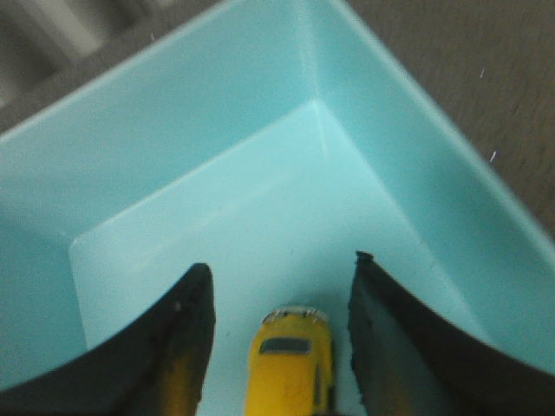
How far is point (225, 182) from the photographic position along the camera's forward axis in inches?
11.92

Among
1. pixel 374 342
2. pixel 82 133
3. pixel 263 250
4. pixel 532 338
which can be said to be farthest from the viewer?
pixel 263 250

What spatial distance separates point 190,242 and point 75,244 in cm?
8.5

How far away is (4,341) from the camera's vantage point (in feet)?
0.722

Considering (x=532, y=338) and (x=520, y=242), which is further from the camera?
(x=532, y=338)

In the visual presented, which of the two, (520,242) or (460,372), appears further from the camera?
(520,242)

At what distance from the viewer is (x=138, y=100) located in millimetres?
253

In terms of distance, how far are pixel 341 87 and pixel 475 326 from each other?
15.5 centimetres

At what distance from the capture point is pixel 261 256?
0.901 ft

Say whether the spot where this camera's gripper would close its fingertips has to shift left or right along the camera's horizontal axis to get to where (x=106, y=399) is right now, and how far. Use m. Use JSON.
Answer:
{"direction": "left", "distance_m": 0.021}

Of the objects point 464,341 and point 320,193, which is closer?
point 464,341

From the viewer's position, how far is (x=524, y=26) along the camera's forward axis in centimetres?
31.0

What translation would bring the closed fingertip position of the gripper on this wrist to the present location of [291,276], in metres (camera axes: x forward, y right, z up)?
(0.148, 0.009, -0.020)

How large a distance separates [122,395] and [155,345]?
17 mm

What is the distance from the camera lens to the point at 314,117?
0.307 meters

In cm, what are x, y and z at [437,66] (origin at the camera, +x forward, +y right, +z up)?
(31.1, 11.5, 9.0)

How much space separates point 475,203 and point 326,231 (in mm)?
111

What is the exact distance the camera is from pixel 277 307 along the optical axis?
258mm

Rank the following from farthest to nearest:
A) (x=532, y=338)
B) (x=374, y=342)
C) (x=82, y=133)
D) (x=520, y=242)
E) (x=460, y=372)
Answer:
(x=82, y=133) > (x=532, y=338) > (x=520, y=242) > (x=374, y=342) > (x=460, y=372)

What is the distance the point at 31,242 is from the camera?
0.270m

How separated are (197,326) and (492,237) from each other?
13.2cm

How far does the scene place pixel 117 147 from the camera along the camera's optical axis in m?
0.272

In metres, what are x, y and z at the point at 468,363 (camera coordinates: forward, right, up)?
(0.064, 0.028, -0.026)

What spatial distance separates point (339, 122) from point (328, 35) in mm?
71

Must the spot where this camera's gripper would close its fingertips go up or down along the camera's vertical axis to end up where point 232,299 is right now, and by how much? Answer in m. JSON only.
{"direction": "down", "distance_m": 0.035}

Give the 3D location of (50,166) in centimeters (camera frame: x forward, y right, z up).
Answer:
(25.8, -13.6, 1.4)

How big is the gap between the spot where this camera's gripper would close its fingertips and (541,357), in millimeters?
132
